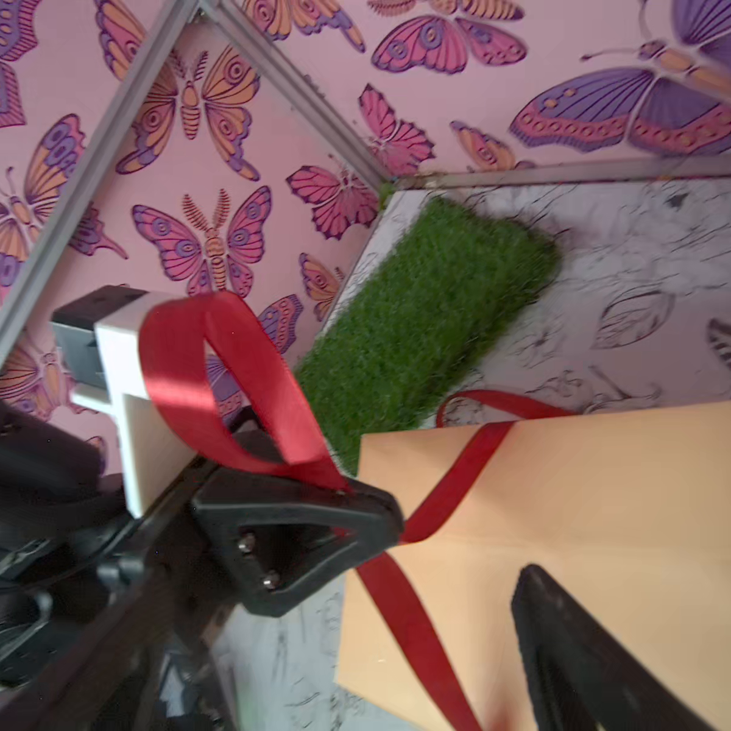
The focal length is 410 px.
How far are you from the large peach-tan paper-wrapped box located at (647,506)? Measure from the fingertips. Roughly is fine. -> 0.17 m
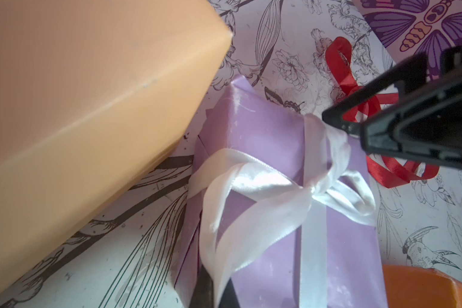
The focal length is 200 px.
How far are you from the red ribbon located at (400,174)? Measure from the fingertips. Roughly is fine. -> 0.34 m
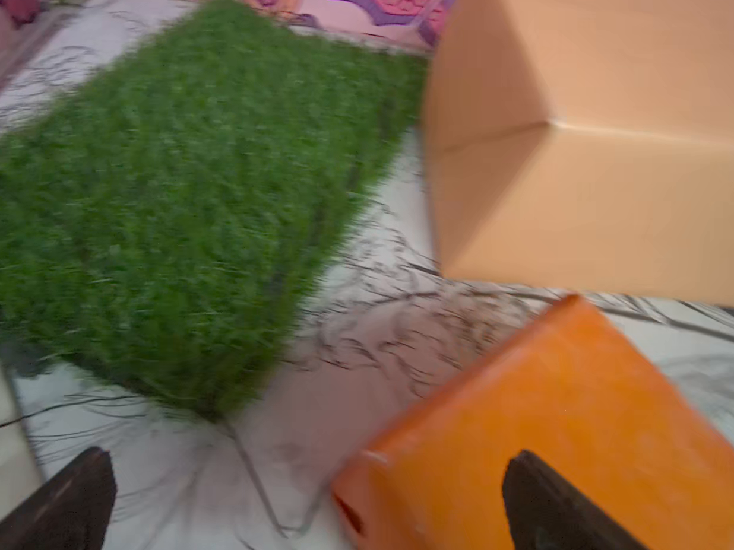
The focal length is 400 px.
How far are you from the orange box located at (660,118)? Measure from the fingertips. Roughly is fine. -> 0.21 m
